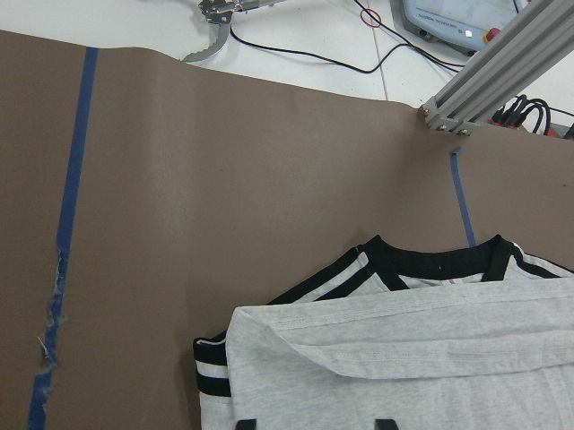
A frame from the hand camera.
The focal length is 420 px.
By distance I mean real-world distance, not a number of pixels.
Operator: How long would a straight line from point (563, 54) to point (108, 362) be?
Robot: ~0.482 m
Operator: Compared with point (409, 373), is point (172, 17) closer to the camera?
Robot: nope
Operator: I'm wondering how far point (172, 17) is from point (461, 72).
Robot: ~0.388 m
